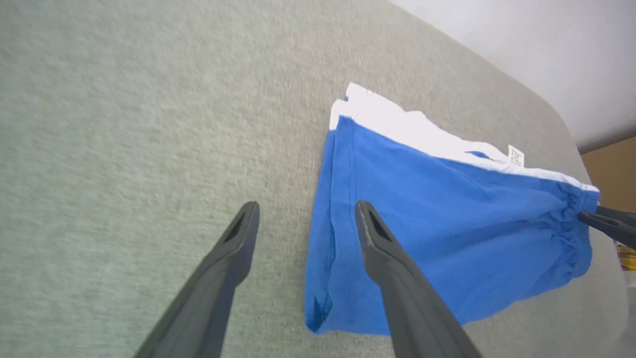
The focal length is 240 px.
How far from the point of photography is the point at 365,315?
15.7 centimetres

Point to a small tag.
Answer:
(515, 156)

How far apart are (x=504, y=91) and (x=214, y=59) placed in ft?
1.47

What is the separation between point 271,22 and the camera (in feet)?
0.68

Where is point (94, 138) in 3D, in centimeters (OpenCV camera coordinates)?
(-12.0, -1.8, 12.9)

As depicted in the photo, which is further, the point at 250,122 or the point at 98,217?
the point at 250,122

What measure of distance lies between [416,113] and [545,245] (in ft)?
0.62

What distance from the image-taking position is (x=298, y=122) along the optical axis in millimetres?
183

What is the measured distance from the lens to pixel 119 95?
0.14 m

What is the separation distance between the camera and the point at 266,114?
0.17m

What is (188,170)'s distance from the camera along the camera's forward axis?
0.14 meters

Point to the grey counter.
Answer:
(124, 125)

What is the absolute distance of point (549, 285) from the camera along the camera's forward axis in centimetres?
24.2

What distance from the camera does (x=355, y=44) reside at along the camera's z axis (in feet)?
0.81

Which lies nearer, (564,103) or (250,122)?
(250,122)

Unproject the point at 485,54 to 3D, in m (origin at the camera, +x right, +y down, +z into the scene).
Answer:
(0.409, -0.285, 0.581)

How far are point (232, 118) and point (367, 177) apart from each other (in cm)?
10.5

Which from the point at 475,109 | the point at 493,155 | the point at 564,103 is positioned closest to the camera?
the point at 493,155

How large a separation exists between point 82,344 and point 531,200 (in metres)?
0.35
